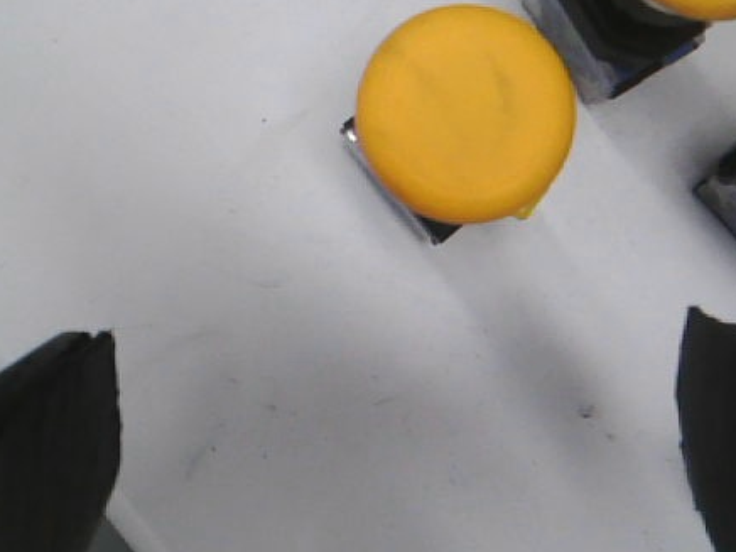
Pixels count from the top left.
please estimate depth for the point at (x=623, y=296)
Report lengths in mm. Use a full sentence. Relative to the camera, the point at (x=623, y=296) sits at a depth of 214 millimeters.
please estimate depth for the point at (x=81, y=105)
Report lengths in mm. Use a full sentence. Relative to the camera, the point at (x=81, y=105) sits at a depth of 211 millimeters.
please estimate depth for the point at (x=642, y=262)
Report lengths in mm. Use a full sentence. Relative to the camera, the point at (x=642, y=262) sits at a depth of 214 millimeters.
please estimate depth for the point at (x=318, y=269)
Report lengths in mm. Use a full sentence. Relative to the camera, the point at (x=318, y=269) sits at a depth of 213 millimeters.
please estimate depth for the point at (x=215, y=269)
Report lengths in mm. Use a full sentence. Relative to the camera, the point at (x=215, y=269) sits at a depth of 212 millimeters.
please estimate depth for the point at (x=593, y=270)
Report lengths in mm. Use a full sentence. Relative to the camera, the point at (x=593, y=270) sits at a depth of 214 millimeters.
